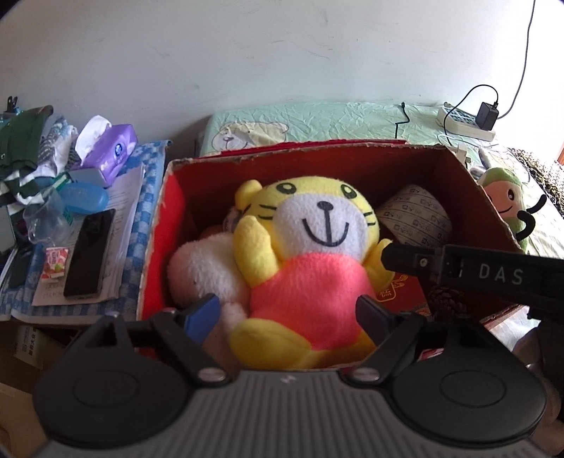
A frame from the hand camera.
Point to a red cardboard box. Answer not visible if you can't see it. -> [469, 183]
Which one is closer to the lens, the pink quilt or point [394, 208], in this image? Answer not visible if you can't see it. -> not visible
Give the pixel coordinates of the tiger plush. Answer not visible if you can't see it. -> [310, 254]
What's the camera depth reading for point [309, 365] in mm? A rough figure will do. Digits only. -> 138
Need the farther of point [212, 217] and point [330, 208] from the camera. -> point [212, 217]
